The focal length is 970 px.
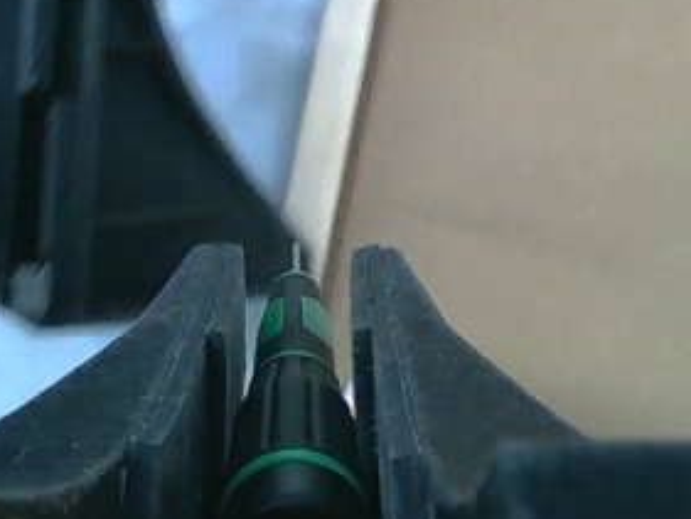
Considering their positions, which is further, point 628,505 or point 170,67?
point 170,67

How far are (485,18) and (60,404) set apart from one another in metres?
0.216

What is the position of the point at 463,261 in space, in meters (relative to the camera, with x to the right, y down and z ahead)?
(0.033, 0.000, 0.274)

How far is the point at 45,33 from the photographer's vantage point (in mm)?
195

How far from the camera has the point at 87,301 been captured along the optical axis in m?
0.218

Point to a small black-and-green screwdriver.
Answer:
[291,461]

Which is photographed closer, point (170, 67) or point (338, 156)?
point (170, 67)

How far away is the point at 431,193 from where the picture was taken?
0.908ft

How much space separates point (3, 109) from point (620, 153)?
16.3 centimetres

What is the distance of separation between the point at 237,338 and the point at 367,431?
0.091ft

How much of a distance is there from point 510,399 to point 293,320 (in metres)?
0.031

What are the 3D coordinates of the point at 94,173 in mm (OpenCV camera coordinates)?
(-53, -18, 205)

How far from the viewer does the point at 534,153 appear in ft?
0.888

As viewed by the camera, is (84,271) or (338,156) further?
(338,156)

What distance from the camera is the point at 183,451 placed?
0.076 meters

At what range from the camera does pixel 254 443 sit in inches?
3.06

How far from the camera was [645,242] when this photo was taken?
264 millimetres

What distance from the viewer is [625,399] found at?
0.264m
